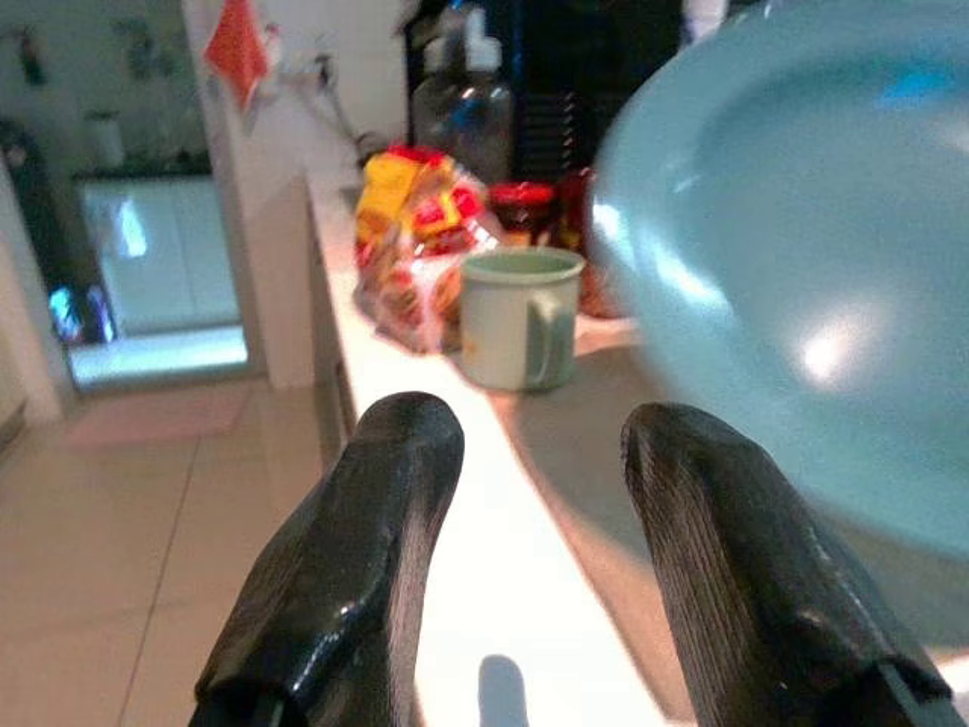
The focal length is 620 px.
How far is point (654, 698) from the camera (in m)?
0.189
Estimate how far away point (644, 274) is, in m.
0.192
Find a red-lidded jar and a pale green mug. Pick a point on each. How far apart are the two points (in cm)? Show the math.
Red-lidded jar: pixel (518, 209), depth ≈ 52.4 cm
Pale green mug: pixel (518, 317), depth ≈ 37.0 cm
Offset across the image ≈ 10.4 cm
Depth offset = 52.4 − 37.0 = 15.4 cm
Straight-line distance = √(offset across the image² + depth offset²) = √(10.4² + 15.4²) = 18.6 cm
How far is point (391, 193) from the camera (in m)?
0.483
